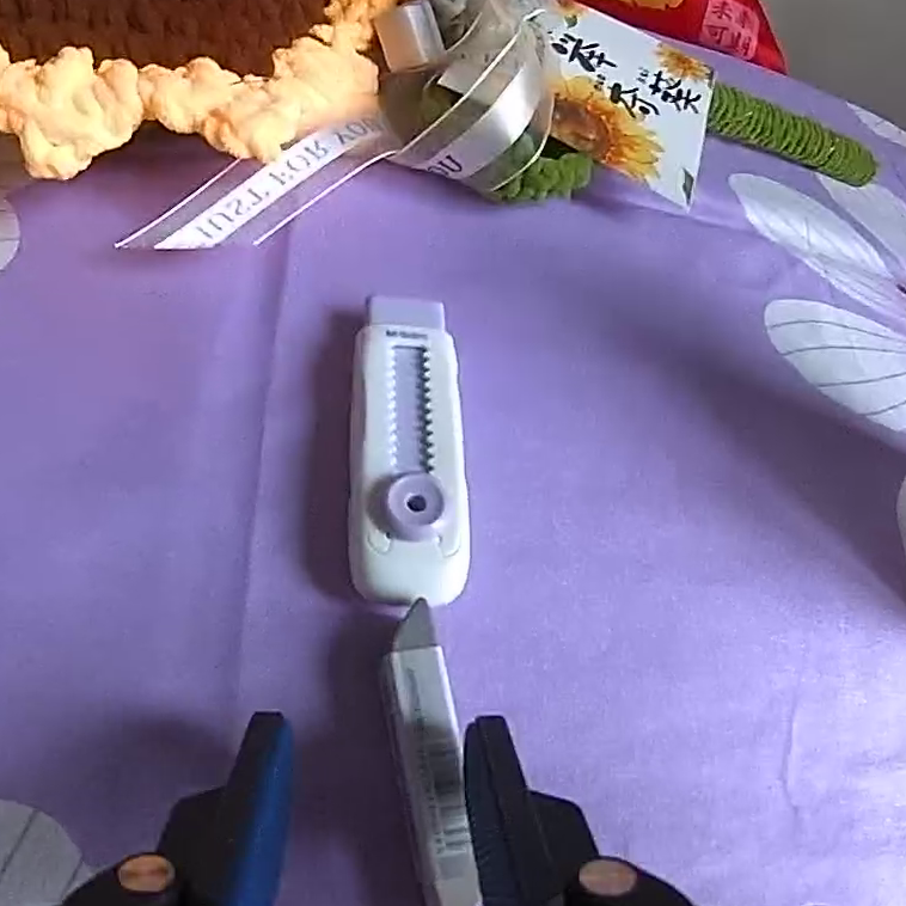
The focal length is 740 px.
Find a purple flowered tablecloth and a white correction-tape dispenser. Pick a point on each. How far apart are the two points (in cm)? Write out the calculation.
Purple flowered tablecloth: pixel (31, 513), depth ≈ 15.2 cm
White correction-tape dispenser: pixel (410, 471), depth ≈ 15.3 cm
Offset across the image ≈ 8.6 cm
Depth offset = 15.3 − 15.2 = 0.1 cm
Total distance = √(offset across the image² + depth offset²) = √(8.6² + 0.1²) = 8.6 cm
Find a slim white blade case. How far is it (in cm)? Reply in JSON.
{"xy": [432, 785], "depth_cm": 12.7}
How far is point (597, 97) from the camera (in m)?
0.210
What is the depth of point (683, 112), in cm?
22.0
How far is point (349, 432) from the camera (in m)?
0.171
